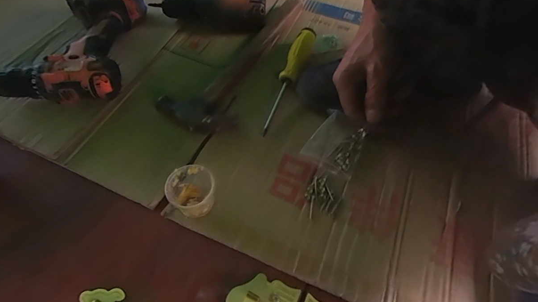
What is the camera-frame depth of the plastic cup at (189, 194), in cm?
36.4
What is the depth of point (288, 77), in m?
0.463
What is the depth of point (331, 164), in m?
0.397
